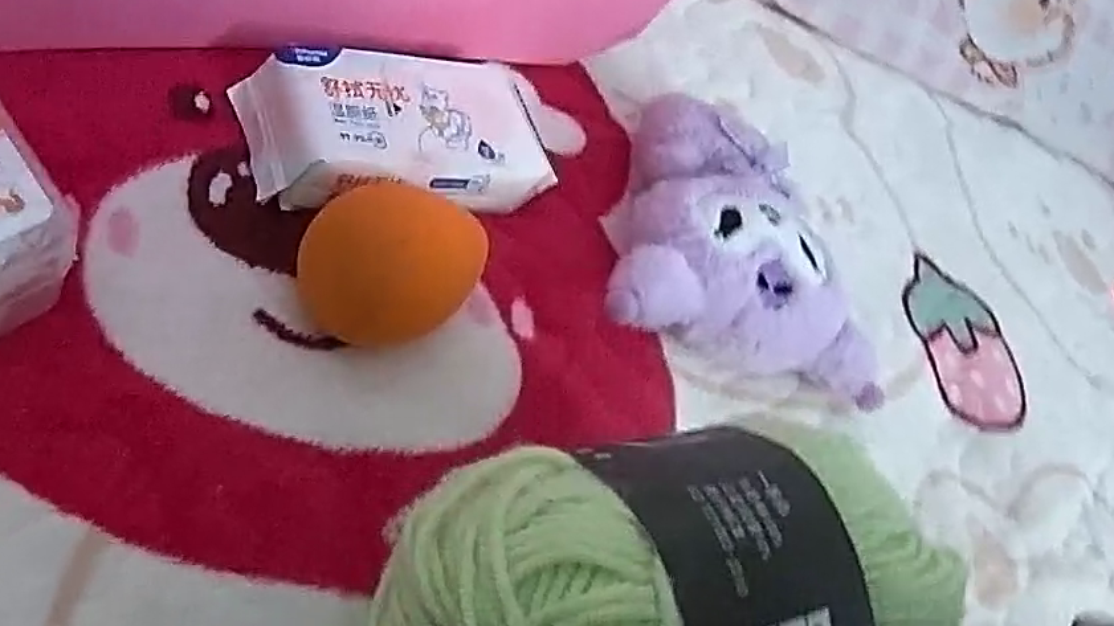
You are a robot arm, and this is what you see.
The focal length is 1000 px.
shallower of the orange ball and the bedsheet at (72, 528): The bedsheet.
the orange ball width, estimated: 4.1 centimetres.
